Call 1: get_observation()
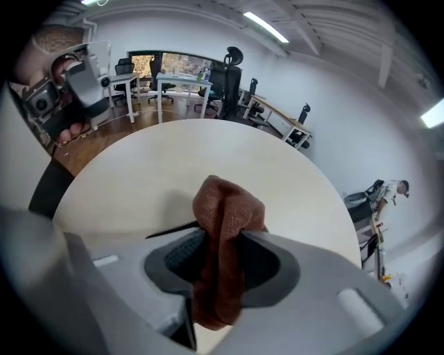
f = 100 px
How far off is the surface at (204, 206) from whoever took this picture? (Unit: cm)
From where the picture was taken, the surface at (204, 206) is about 9.8 cm away.

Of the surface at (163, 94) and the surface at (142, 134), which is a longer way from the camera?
For the surface at (163, 94) versus the surface at (142, 134), the deeper object is the surface at (163, 94).

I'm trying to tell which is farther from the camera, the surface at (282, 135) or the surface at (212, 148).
Of the two, the surface at (282, 135) and the surface at (212, 148), the farther is the surface at (282, 135).

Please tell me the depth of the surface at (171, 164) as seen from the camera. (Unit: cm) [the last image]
By my estimate, the surface at (171, 164) is 19.1 cm from the camera.

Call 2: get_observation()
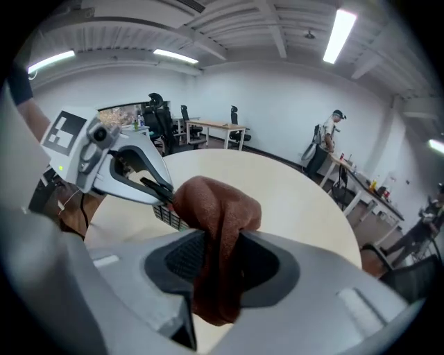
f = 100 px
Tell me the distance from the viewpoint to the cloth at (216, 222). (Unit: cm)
The picture puts the cloth at (216, 222) at a depth of 9.6 cm.

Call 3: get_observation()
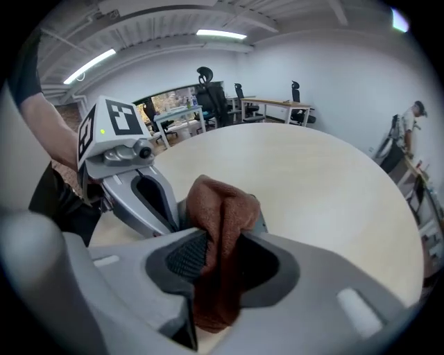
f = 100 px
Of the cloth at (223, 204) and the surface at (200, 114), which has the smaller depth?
In the depth comparison of the cloth at (223, 204) and the surface at (200, 114), the closer one is the cloth at (223, 204).

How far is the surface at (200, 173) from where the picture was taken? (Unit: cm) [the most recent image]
From where the picture was taken, the surface at (200, 173) is about 24.5 cm away.

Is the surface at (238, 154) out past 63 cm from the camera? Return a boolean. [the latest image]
False

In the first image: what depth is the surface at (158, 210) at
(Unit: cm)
The camera sees the surface at (158, 210) at a depth of 13.5 cm.

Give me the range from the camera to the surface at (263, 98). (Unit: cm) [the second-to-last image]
The surface at (263, 98) sits 233.9 cm from the camera.

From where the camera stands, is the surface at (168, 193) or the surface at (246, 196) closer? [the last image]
Between the surface at (168, 193) and the surface at (246, 196), the one closer to the camera is the surface at (246, 196).

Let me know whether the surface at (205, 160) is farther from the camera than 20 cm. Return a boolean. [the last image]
True

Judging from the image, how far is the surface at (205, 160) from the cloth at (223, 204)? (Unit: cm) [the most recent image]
Measured in 3D, the distance from the surface at (205, 160) to the cloth at (223, 204) is 20.4 cm.

